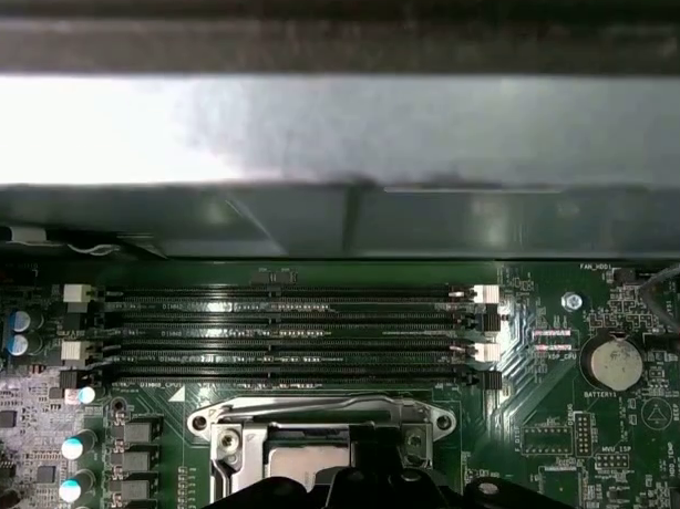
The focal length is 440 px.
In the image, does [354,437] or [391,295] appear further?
[391,295]

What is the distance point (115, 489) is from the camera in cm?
16.5

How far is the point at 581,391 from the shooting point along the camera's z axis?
0.170 m

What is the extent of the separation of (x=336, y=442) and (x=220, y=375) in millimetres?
51

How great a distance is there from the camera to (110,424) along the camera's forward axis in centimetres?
16.7

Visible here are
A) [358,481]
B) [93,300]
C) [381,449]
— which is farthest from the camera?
[93,300]

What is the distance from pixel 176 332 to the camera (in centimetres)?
17.0

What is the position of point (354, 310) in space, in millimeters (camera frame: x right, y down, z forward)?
(6, 22, 171)

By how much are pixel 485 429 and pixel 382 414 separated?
41mm

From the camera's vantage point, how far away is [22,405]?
6.62 inches

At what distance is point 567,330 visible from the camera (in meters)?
0.172

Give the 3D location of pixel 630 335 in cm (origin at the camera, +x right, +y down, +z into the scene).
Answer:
(11.4, 3.2, 16.9)

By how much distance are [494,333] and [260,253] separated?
9.2 centimetres

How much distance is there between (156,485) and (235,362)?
0.181ft

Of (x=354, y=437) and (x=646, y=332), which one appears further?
(x=646, y=332)

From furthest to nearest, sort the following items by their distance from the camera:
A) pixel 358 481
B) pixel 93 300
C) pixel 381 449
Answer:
pixel 93 300 → pixel 381 449 → pixel 358 481

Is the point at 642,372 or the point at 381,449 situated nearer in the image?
the point at 381,449

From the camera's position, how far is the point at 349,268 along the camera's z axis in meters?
0.172

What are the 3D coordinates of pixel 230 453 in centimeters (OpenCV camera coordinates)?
(-4.1, 7.4, 16.2)

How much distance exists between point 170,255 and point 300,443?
0.088 metres

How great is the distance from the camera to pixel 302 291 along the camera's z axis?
171 mm

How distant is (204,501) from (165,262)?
0.093 m

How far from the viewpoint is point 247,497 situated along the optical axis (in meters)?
0.093
